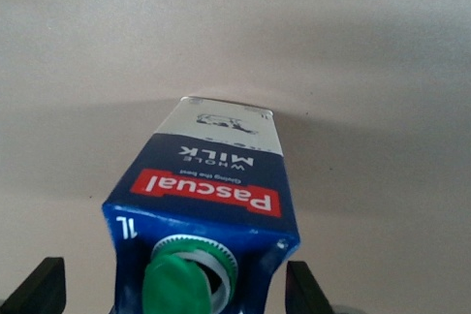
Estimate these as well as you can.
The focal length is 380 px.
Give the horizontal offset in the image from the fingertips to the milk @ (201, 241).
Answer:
Roughly 1.1 cm to the right for the milk @ (201, 241).
